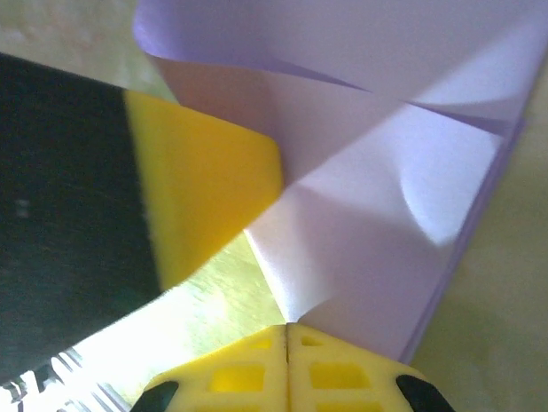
Operator: How far apart are pixel 230,249 and pixel 536,392 in real space, point to point? Give it in mm. Tell me briefly.
Robot: 82 mm
Operator: How far apart are pixel 459,59 and pixel 213,297 in real space, point to point? Give it in mm. Tell me briefly.
Robot: 102 mm
Operator: How far apart are pixel 215,185 and pixel 109,69 in real space, point to point? Give it in mm. Tell me briefly.
Robot: 85 mm
Operator: What's farther from the viewpoint: pixel 230,249 or pixel 536,392? Tell me briefly.
Robot: Pixel 230,249 is the more distant one.
Operator: Depth of pixel 215,185 from the viewer? Give it in mm. Tell me briefly.
Robot: About 67 mm.
Operator: pixel 459,59 or pixel 109,69 nearer to camera
Tell me briefly.
Robot: pixel 459,59
Operator: Depth estimate for pixel 213,297, please. Give it in mm. Tell me briefly.
Robot: It's 123 mm away.
Operator: Would pixel 418,311 be more than 100 mm from the camera in this shot?
Robot: No
